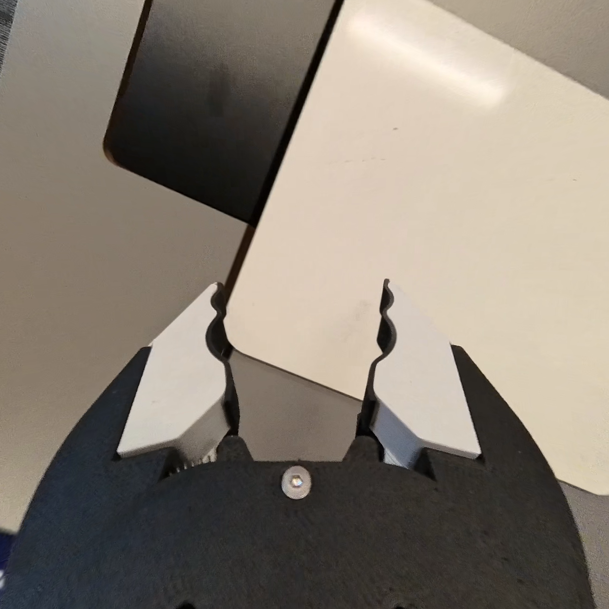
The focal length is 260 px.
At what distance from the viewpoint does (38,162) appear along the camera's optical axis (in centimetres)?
15.2

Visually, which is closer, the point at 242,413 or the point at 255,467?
the point at 255,467

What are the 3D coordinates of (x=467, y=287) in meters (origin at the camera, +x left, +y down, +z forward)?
(-0.107, -0.011, 0.168)

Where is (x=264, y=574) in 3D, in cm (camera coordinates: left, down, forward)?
(0.6, 4.2, 4.0)

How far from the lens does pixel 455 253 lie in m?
0.16

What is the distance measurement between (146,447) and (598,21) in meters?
0.30

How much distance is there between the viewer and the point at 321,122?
0.496 feet

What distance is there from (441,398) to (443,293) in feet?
0.38

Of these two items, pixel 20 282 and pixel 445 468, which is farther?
pixel 20 282

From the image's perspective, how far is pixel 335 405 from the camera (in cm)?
17.8

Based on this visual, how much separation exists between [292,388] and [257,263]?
88 millimetres

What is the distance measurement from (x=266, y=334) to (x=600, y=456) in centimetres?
26.0

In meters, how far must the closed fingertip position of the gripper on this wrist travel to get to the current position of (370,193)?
0.07

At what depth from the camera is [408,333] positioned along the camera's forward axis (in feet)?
0.31

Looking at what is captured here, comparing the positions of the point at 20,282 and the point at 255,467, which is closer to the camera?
the point at 255,467

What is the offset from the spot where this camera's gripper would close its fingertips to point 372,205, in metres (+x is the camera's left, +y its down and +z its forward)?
(-0.043, -0.047, 0.007)

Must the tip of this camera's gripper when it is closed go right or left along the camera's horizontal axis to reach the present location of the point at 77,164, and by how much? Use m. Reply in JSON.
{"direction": "left", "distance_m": 0.135}

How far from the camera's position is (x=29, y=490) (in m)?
0.18

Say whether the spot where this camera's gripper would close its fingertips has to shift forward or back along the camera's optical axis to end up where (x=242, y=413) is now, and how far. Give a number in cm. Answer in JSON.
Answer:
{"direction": "forward", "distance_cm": 2.5}

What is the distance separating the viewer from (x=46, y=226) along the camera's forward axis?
0.16 meters

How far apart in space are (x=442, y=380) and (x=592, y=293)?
0.18 m

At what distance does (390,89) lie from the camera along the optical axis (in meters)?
0.15

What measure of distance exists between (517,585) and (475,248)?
0.17m

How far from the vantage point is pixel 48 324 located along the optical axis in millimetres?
166

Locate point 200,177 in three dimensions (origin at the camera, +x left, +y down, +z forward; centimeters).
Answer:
(6.3, -7.8, 15.5)
